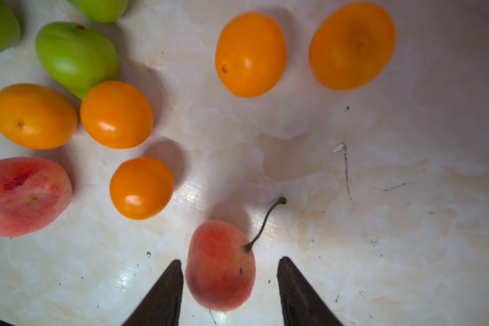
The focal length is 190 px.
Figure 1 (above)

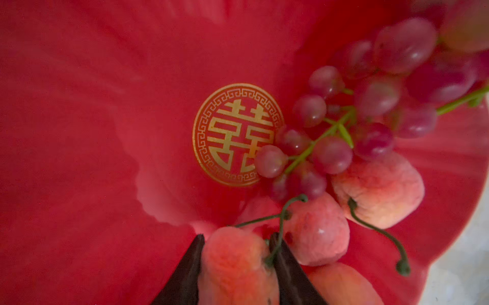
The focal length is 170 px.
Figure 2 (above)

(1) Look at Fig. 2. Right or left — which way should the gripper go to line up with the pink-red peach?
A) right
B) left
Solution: A) right
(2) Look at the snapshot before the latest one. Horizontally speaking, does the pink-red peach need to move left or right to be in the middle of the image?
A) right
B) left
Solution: A) right
